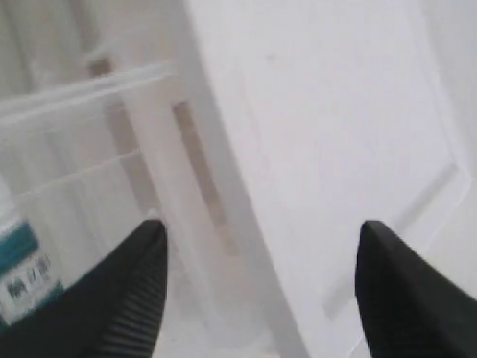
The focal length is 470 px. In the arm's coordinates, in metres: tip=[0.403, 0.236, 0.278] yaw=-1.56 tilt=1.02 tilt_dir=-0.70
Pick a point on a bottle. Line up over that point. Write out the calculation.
Bottle: pixel (2, 274)
Where the gripper would land: (54, 266)
Error right in the picture ≈ -0.021 m
Error up in the picture ≈ -0.004 m
Picture right, in the arm's axes = (cos(yaw), sin(yaw)) = (cos(-1.56), sin(-1.56)) = (0.011, -1.000)
Picture up, in the arm's axes = (-sin(yaw), cos(yaw)) = (1.000, 0.011)
Move = error right × picture right + error up × picture up = -0.021 × (0.011, -1.000) + (-0.004) × (1.000, 0.011) = (-0.004, 0.021) m
Target = tip + move = (0.403, 0.236) + (-0.004, 0.021) = (0.399, 0.257) m
Length of the move = √((-0.004)² + 0.021²) = 0.021 m
Lined up already (within 0.02 m)? 0.021 ≥ 0.02, so no
